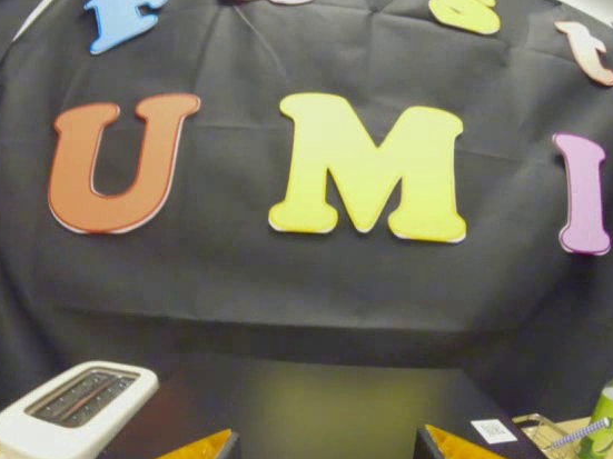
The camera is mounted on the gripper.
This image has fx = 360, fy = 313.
distance between the white two-slot toaster at (68, 422) and the spot at (517, 328) - 68.9 centimetres
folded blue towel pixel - can't see any folded blue towel
